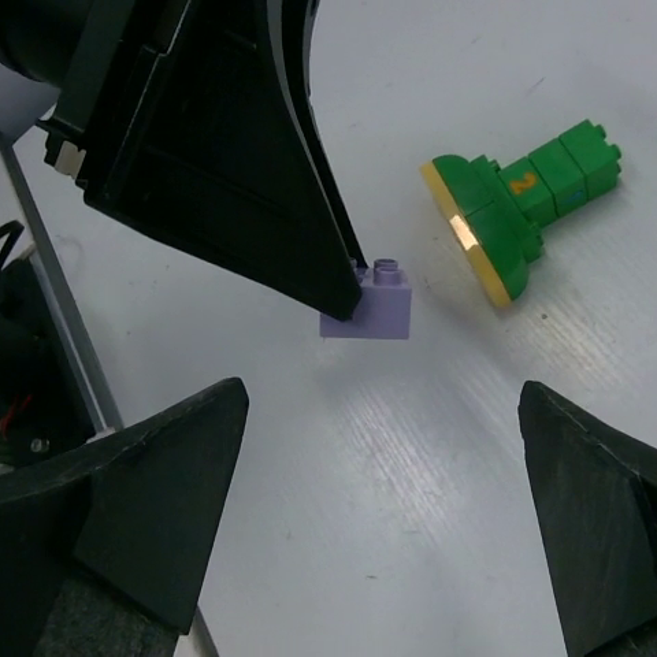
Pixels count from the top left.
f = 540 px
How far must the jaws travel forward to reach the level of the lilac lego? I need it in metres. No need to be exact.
0.04 m.

